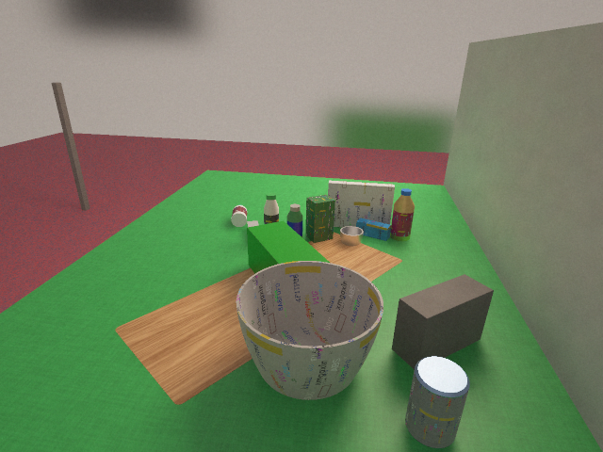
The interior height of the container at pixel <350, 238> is 0.03 m.
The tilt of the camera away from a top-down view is 66 degrees.
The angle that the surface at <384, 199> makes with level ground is 90 degrees.
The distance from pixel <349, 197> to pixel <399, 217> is 0.17 m.
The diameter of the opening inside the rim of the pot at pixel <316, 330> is 0.24 m.
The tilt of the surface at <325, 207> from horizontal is 89 degrees.
